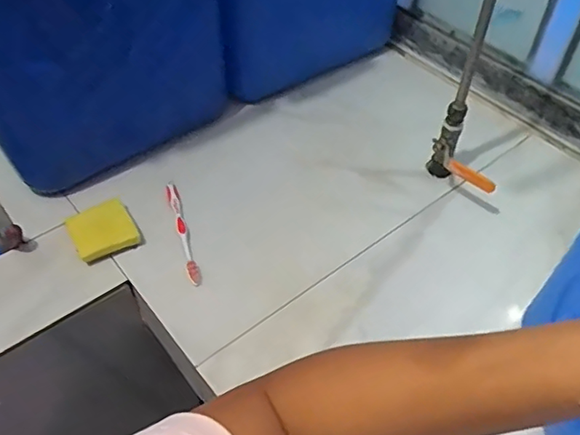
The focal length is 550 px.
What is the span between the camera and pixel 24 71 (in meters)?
0.708

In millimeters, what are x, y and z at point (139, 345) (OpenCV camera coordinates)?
(-191, 163, 696)

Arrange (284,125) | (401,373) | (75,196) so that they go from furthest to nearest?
1. (284,125)
2. (75,196)
3. (401,373)

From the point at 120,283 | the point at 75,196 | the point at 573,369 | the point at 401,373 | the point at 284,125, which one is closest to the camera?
the point at 573,369

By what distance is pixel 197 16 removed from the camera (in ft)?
2.351

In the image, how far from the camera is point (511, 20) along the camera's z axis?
0.825m

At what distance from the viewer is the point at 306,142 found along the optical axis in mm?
818

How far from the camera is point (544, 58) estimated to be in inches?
31.30

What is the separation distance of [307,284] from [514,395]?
0.418 metres

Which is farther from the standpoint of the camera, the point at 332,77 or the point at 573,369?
the point at 332,77

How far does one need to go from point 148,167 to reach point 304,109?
258 mm

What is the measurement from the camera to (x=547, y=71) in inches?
31.52

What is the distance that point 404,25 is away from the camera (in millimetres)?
951

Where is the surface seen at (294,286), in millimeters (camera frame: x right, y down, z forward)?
(5, 81, 648)

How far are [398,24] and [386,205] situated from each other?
0.385 m

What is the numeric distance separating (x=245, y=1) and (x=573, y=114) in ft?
1.610

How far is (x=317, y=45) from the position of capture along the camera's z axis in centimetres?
88.2

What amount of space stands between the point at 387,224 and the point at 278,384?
41.3cm

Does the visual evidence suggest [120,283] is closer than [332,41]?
Yes

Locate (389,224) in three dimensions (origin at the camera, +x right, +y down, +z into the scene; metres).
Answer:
(0.127, 0.009, 0.710)

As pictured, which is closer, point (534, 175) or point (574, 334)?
point (574, 334)

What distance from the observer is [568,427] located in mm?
456

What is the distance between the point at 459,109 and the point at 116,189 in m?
0.461
